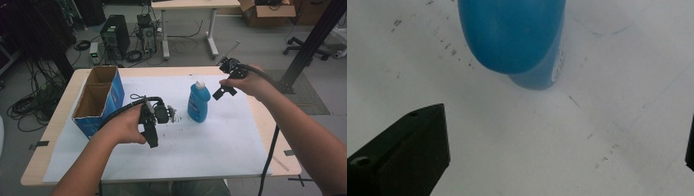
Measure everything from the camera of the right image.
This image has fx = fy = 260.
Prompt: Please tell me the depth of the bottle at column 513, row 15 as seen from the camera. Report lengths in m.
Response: 0.113 m

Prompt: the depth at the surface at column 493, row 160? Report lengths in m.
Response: 0.284 m

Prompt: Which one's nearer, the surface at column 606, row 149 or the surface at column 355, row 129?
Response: The surface at column 606, row 149

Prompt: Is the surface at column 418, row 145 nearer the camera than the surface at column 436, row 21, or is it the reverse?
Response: The surface at column 418, row 145

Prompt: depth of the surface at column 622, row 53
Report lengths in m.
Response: 0.264 m

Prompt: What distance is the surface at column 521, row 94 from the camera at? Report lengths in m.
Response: 0.281 m

